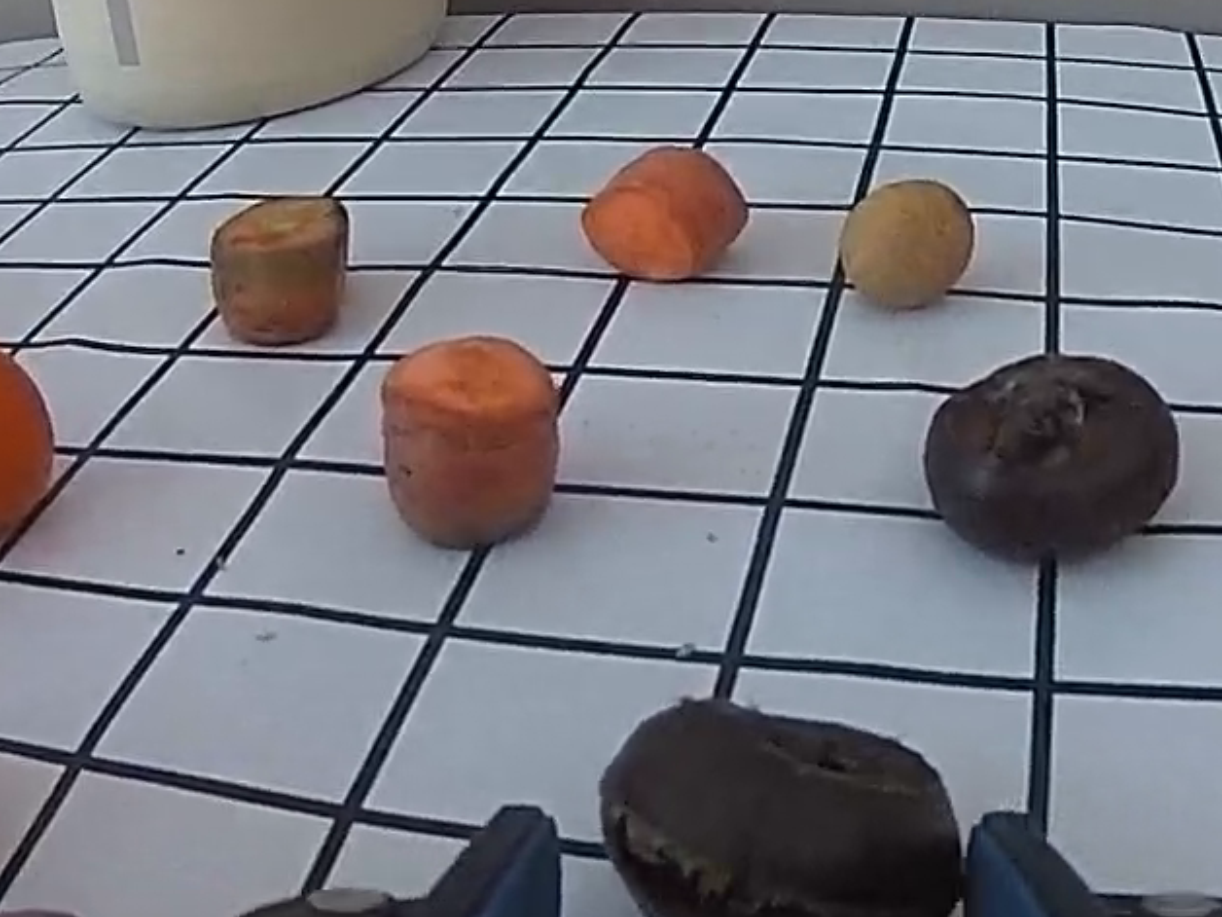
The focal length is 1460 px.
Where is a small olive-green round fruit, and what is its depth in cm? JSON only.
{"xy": [913, 234], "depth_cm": 29.3}
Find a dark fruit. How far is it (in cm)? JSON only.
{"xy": [783, 849], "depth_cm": 13.7}
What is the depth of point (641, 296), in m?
0.315
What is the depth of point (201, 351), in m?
0.306
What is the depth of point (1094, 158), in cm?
37.3
